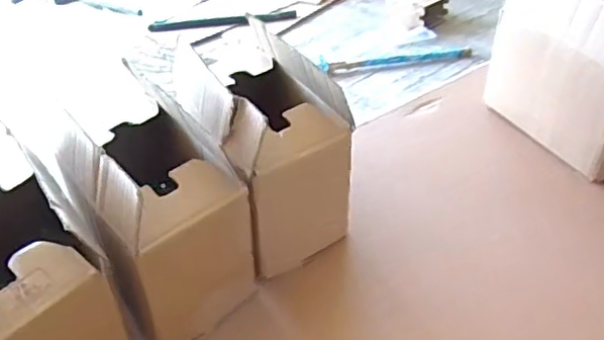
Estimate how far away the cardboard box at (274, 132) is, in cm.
70.0
